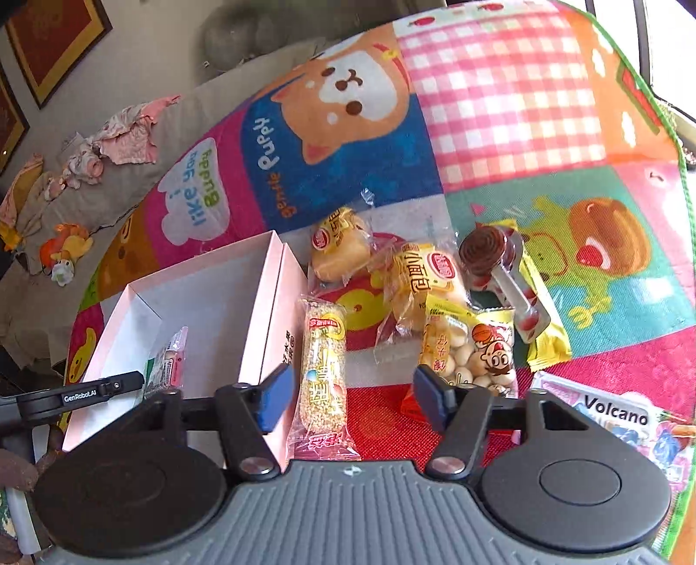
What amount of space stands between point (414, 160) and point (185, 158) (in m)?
0.310

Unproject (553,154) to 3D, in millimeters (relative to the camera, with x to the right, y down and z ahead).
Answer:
(204, -142, 263)

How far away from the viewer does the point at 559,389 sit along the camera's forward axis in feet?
0.484

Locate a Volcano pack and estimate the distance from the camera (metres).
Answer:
[619,414], 0.122 metres

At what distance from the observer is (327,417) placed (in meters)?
0.185

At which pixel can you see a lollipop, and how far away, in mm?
(500, 265), 215 mm

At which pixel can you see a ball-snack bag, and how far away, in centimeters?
(472, 348), 18.1 centimeters

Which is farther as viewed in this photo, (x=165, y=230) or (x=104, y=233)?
(x=104, y=233)

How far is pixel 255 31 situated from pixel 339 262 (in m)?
0.984

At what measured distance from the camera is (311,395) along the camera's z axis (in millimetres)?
193

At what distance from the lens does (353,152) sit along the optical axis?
0.305 meters

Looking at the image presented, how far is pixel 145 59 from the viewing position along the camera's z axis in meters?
0.818

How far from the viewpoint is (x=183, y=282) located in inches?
10.85

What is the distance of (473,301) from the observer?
0.759 ft

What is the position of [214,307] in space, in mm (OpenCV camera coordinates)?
(-131, 12, 287)

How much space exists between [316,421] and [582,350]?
180 millimetres

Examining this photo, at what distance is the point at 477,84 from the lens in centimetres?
25.2

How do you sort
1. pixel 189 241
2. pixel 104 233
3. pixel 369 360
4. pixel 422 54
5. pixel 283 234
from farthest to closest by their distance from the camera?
1. pixel 104 233
2. pixel 189 241
3. pixel 283 234
4. pixel 422 54
5. pixel 369 360

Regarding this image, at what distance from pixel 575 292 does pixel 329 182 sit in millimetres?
253

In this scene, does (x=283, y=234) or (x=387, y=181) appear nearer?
(x=387, y=181)

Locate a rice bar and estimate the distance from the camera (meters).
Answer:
(324, 370), 0.204 meters
